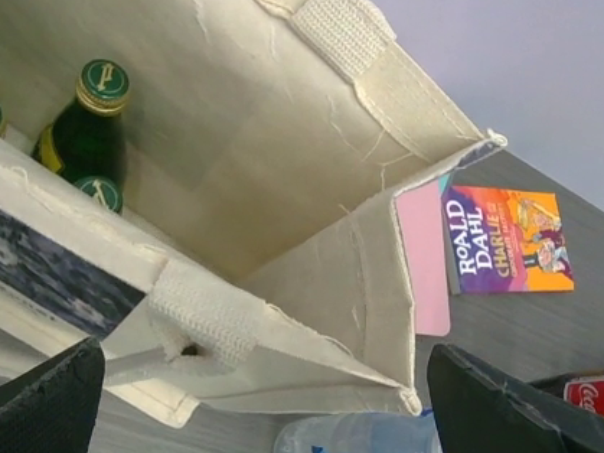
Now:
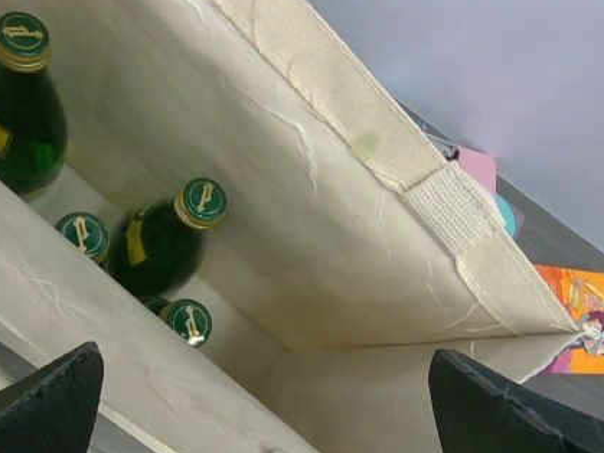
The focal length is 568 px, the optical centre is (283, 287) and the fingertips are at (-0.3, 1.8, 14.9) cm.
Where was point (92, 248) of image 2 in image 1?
out of view
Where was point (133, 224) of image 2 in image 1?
[44, 133]
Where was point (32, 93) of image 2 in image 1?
out of view
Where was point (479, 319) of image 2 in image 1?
[388, 150]
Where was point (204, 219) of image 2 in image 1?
[107, 99]
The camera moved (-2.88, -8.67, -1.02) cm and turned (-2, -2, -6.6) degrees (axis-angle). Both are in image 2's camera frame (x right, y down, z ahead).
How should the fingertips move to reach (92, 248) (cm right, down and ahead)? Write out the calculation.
In image 1: out of view, so can't triangulate
Estimated depth ≈ 28.4 cm
Right of the camera = (x - centre x) · depth / focal length = (92 - 283) · 28.4 / 568 = -9.5 cm
Down from the camera = (y - centre y) · depth / focal length = (248 - 287) · 28.4 / 568 = -1.9 cm
Offset = (right, down, depth) - fingertips = (-9.5, -1.9, 28.4) - (-0.3, 1.8, 14.9) = (-9.2, -3.7, 13.5) cm
Between the fingers? no
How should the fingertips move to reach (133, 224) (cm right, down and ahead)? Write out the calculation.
In image 1: (44, 133)
Lens distortion: small
Corrected for the turn = (44, 133) rotated by (2, 2, 6.6) degrees = (85, 88)
Disparity in y = 88 - 224 = -136 px
Pixels from centre = 88 - 287 = -199 px
Depth = (focal length · move down - pixels from centre · move ahead) / disparity = (568 · (-8.67) - (-199) · (-1.02)) / (-136) = (-4924.56 - 202.98) / (-136) = -5127.54 / (-136) = 37.7 cm
Right of the camera = (x - centre x) · depth / focal length = (133 - 283) · 37.7 / 568 = -10.0 cm
Down from the camera = (y - centre y) · depth / focal length = (224 - 287) · 37.7 / 568 = -4.2 cm
Offset = (right, down, depth) - fingertips = (-10.0, -4.2, 37.7) - (-0.3, 1.8, 14.9) = (-9.7, -6.0, 22.8) cm
Between the fingers? no
